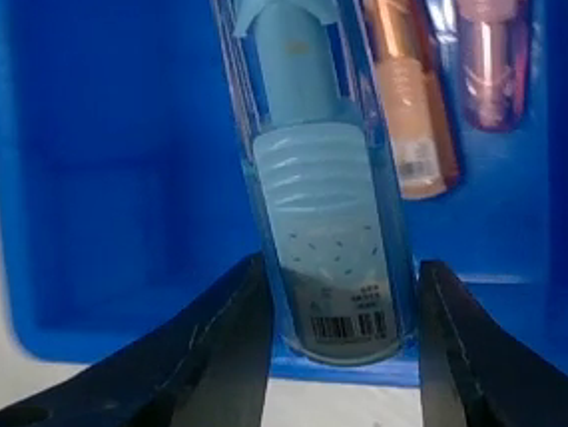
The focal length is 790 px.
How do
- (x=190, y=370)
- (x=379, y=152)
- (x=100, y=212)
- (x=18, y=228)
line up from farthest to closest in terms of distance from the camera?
1. (x=100, y=212)
2. (x=18, y=228)
3. (x=379, y=152)
4. (x=190, y=370)

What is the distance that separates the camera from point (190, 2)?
12.33 inches

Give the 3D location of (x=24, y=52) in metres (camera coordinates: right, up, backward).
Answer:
(-0.083, 0.052, -0.262)

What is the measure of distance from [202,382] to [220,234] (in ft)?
0.748

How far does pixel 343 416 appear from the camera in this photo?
0.317 metres

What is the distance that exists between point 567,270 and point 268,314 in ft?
0.468

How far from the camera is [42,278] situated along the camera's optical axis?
0.887ft

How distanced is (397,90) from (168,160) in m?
0.106

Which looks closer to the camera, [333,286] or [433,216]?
[333,286]

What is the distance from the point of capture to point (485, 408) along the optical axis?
7.7cm

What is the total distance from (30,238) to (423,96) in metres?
0.139

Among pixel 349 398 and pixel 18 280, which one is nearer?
pixel 18 280

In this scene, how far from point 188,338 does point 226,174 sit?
21.7 centimetres

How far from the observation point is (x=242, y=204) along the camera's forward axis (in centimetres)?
31.7

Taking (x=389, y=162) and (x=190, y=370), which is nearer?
(x=190, y=370)

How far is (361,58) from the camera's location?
0.130 m

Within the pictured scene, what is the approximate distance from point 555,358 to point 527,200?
0.083 metres

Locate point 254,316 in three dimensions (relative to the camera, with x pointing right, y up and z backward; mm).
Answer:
(-5, -17, -133)

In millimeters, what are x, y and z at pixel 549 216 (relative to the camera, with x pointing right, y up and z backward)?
(75, -1, -215)

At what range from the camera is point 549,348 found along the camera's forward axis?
202 mm

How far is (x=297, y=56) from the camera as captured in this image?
12.6 cm

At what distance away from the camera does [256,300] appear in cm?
13.5

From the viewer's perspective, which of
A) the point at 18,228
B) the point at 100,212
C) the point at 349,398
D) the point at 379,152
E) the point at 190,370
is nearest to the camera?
the point at 190,370
